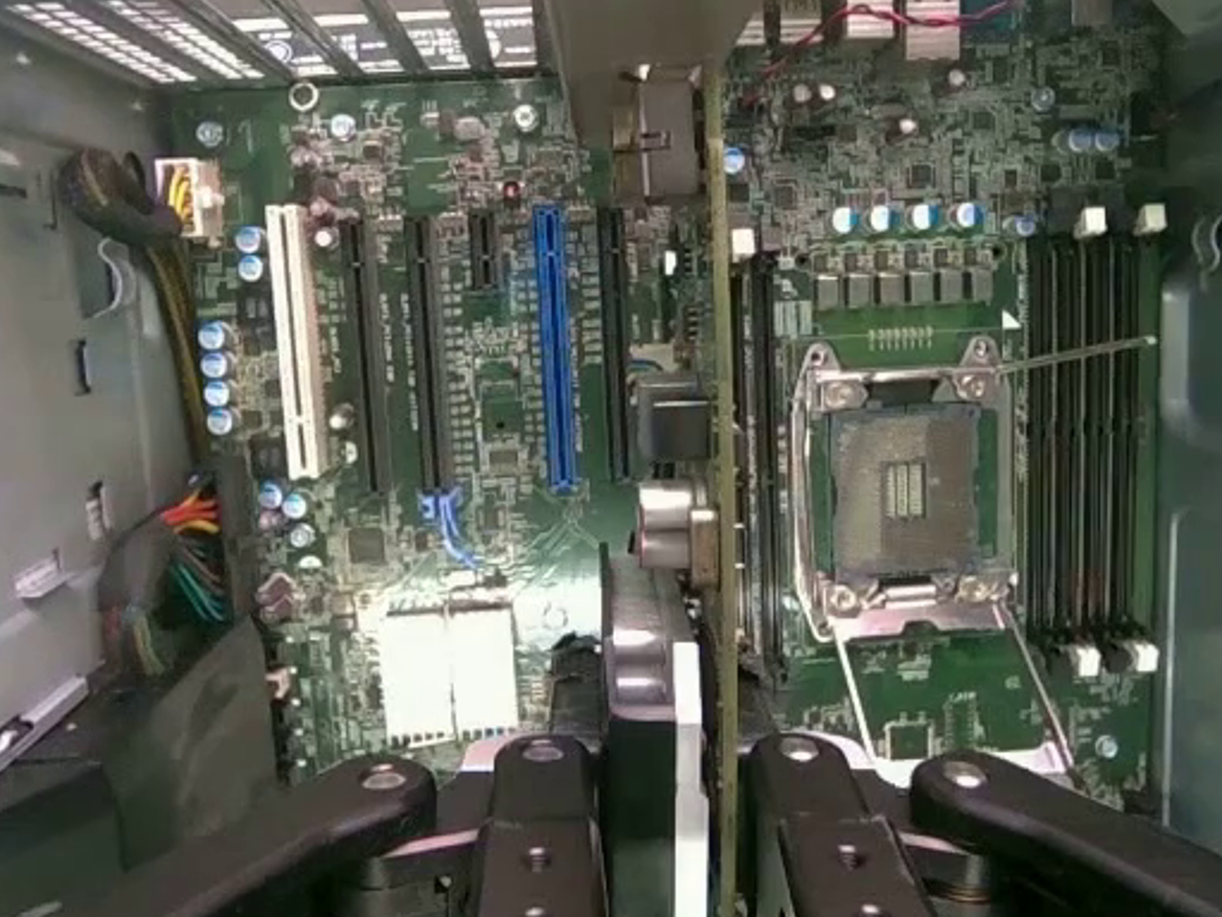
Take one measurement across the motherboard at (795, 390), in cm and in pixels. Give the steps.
Actual span ≈ 31.7 cm
Edges: (209, 382), (1154, 396)
Apparent span = √((1154 - 209)² + (396 - 382)²) = 945 px
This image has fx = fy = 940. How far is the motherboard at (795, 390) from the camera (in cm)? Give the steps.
Depth = focal length × actual span / apparent span = 940 × 31.7 / 945 = 31.5 cm
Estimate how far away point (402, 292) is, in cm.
30.6
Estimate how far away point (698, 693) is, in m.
0.12
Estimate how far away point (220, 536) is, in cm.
28.7
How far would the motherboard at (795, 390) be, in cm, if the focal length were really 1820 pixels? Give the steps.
Depth = focal length × actual span / apparent span = 1820 × 31.7 / 945 = 61.1 cm
